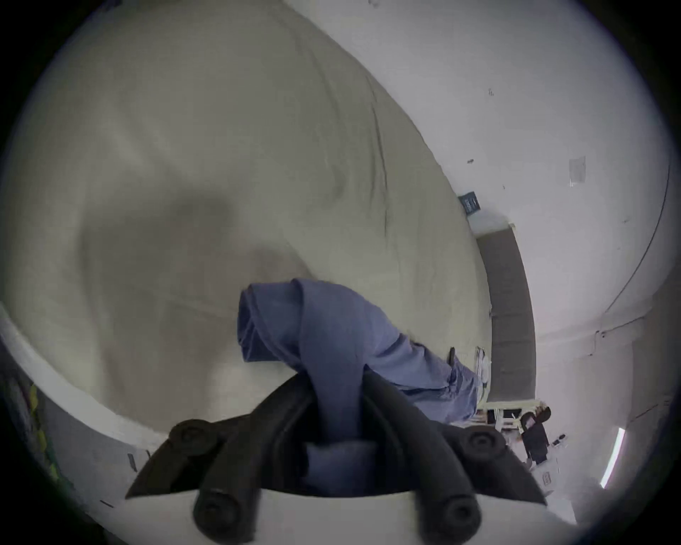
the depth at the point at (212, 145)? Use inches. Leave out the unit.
5.1
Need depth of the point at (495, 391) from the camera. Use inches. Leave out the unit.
28.3
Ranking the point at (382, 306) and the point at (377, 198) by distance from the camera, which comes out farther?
point at (377, 198)
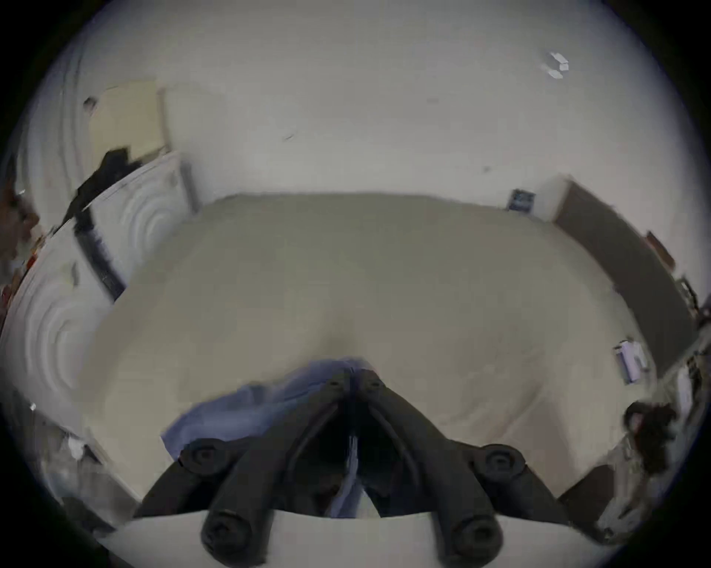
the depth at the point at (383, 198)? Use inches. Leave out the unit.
33.8
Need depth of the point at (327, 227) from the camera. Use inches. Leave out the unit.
25.3
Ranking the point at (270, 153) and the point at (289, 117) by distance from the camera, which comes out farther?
point at (270, 153)
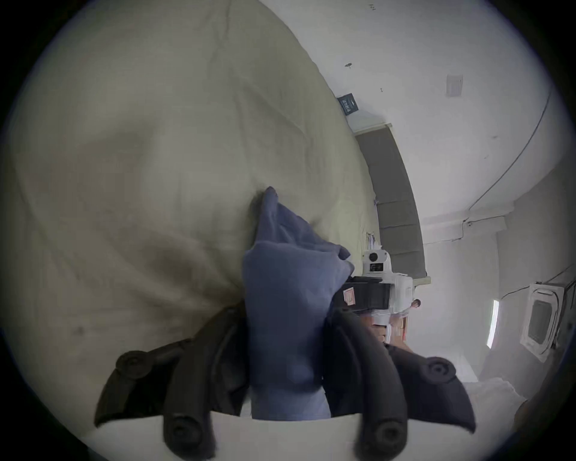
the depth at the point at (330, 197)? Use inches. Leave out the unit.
11.1
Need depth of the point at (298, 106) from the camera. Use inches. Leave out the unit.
8.7
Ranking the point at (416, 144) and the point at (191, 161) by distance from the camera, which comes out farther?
point at (416, 144)
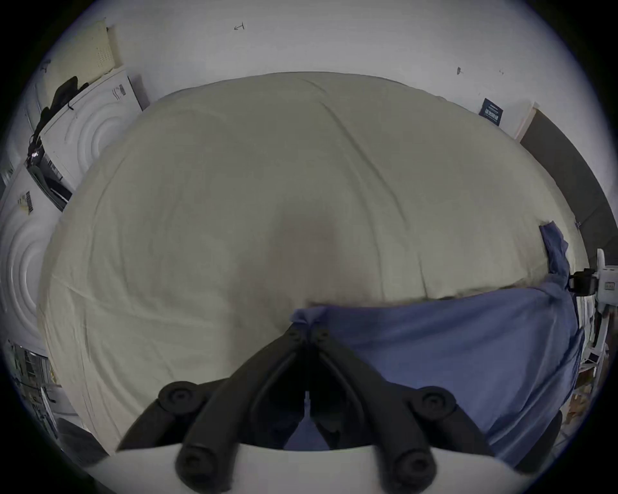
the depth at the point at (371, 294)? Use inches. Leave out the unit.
4.5
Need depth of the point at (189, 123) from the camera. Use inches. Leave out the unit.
9.8
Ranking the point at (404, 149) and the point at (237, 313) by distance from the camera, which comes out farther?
point at (404, 149)
